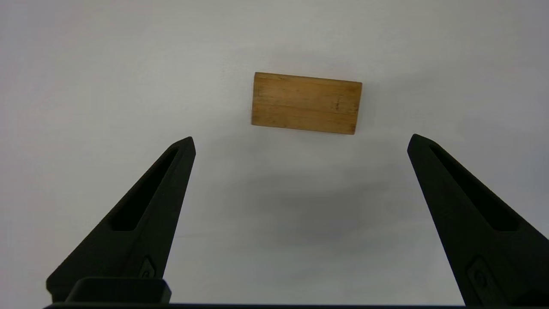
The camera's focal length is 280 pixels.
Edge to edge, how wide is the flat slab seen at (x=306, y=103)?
3.3 cm
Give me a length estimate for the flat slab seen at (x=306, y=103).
6.6 cm
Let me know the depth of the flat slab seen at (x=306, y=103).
17.4 cm
